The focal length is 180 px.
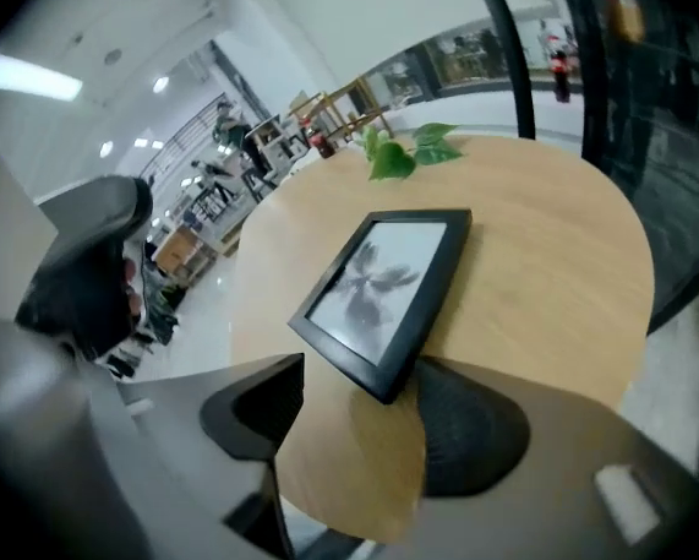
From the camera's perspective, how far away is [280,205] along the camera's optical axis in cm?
50.3

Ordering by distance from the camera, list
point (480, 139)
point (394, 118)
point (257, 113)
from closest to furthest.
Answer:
point (480, 139) < point (394, 118) < point (257, 113)

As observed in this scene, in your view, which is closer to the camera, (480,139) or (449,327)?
(449,327)

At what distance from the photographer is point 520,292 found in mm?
89

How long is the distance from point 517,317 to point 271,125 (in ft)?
10.718

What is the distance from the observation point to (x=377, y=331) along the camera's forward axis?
0.118 m

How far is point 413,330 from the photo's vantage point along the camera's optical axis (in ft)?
0.342

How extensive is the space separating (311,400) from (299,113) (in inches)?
68.25

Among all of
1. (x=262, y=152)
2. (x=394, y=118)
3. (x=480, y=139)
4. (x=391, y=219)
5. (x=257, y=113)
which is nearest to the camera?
(x=391, y=219)

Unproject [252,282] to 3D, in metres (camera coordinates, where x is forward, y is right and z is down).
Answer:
(0.285, -0.158, 0.005)

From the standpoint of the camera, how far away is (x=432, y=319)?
0.343 ft

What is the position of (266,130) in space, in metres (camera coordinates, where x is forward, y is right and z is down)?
(2.155, -1.283, -2.196)

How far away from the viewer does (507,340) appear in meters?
0.082

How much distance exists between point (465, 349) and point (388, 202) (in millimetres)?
190

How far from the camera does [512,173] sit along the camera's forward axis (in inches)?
5.48

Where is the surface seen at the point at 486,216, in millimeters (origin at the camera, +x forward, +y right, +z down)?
(132, 121, -55)

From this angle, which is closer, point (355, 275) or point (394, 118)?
point (355, 275)

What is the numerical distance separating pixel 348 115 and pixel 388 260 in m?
1.754

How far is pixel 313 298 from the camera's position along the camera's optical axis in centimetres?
17.0

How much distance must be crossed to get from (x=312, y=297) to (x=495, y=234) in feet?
0.550

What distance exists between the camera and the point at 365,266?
16.0 centimetres

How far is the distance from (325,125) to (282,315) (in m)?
1.771
